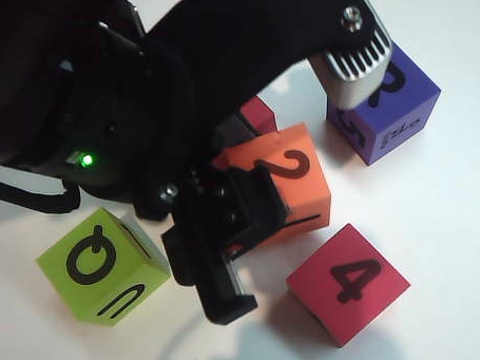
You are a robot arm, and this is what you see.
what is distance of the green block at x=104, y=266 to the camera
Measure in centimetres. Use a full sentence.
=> The image puts the green block at x=104, y=266 at a depth of 29.1 cm.
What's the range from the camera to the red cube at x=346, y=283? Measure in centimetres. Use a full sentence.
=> The distance from the camera to the red cube at x=346, y=283 is 27.3 cm.
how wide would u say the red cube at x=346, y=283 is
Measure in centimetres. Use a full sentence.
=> To fit around the red cube at x=346, y=283, the fingers should spread 5.2 cm.
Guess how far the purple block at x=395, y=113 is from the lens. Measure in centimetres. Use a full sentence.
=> The range from the camera to the purple block at x=395, y=113 is 29.9 cm.
